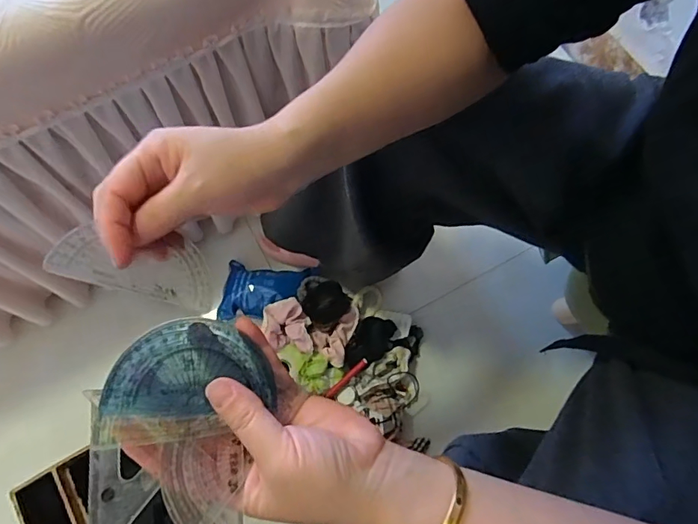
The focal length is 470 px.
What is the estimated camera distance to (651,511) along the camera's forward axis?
0.31 meters

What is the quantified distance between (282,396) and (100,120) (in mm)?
433

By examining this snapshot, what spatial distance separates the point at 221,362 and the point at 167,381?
0.03 metres

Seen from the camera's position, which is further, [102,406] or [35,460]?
[35,460]

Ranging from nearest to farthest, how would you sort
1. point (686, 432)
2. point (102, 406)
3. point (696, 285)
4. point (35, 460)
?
point (102, 406)
point (686, 432)
point (696, 285)
point (35, 460)

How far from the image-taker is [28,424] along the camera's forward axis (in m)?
0.76

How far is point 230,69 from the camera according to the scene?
1.889ft

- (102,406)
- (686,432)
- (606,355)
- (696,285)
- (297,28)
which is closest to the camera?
(102,406)

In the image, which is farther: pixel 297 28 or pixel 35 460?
pixel 35 460

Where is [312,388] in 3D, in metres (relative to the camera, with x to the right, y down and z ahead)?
(-0.058, 0.199, 0.734)

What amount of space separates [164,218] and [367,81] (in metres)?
0.16

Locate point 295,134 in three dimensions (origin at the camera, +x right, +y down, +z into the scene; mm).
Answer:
(-34, -80, 291)

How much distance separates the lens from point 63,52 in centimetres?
46.6

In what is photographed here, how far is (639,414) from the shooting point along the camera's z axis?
1.228ft

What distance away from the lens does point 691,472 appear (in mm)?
330

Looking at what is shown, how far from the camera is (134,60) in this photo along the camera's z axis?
50.7 cm

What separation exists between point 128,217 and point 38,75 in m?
0.31

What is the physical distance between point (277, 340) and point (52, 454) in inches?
15.94

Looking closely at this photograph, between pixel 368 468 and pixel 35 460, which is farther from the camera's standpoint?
pixel 35 460

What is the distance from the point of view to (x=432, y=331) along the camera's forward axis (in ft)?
2.69

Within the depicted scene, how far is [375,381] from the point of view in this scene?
73.7cm

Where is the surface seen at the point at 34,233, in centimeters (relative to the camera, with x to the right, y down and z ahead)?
(-42.7, -3.9, 63.1)
